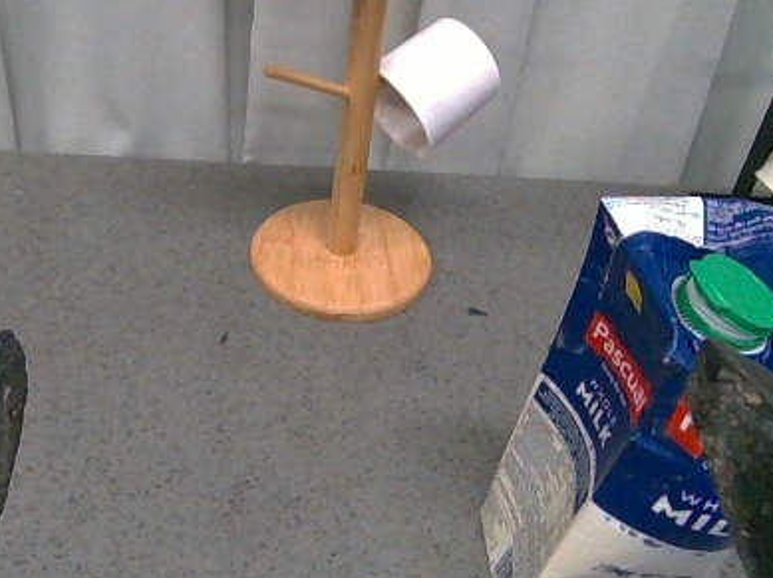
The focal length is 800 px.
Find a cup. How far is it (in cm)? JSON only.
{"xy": [440, 76], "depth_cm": 49.5}
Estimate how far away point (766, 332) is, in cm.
24.7
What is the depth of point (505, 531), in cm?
37.5
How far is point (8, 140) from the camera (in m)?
0.686
